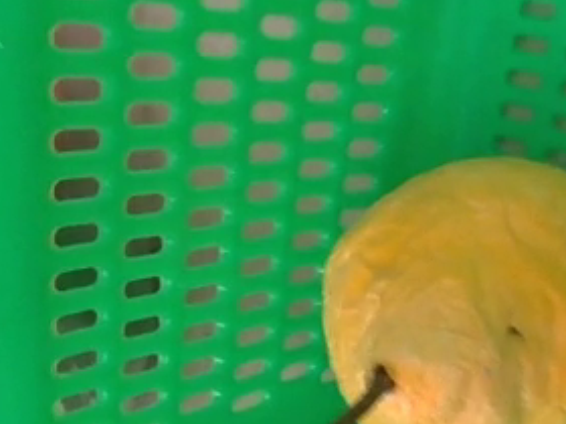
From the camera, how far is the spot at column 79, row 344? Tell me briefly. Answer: Roughly 13.4 centimetres.
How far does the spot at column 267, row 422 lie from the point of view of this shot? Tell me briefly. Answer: 16.8 centimetres or so.
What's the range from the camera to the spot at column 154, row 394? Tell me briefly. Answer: I'd say 14.8 centimetres.
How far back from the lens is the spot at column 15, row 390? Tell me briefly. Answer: Around 12.8 centimetres.
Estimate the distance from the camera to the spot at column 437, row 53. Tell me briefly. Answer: Somewhere near 16.2 centimetres.
